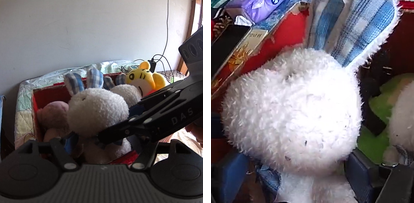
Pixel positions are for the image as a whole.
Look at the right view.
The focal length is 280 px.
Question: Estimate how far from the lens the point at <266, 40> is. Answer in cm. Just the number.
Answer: 25.7

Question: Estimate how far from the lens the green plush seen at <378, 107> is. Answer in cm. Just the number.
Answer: 20.6

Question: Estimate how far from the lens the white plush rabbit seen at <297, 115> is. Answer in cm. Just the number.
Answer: 13.1

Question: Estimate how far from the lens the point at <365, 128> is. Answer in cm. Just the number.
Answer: 19.7

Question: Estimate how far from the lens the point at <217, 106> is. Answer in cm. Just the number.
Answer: 22.8

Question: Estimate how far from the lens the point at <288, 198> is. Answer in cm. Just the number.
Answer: 16.1

